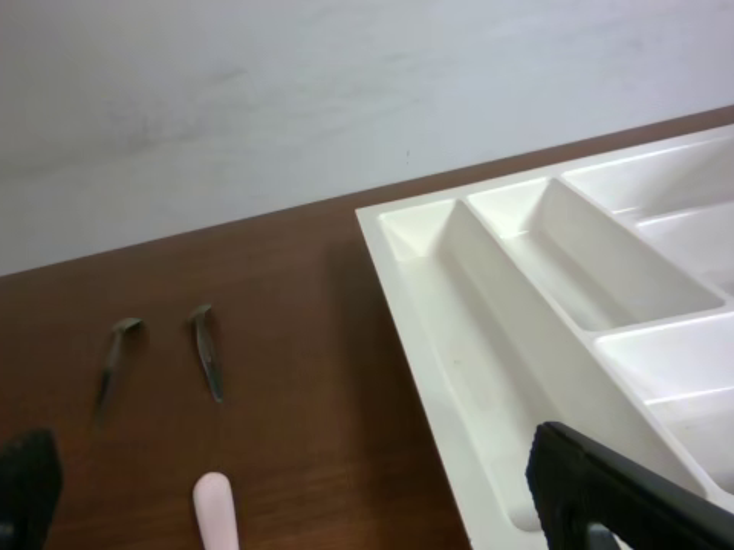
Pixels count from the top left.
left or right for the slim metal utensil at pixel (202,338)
The slim metal utensil at pixel (202,338)? left.

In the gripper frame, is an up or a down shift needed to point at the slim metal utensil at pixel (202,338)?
Go down.

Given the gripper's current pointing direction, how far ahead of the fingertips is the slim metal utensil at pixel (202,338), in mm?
Something like 289 millimetres.

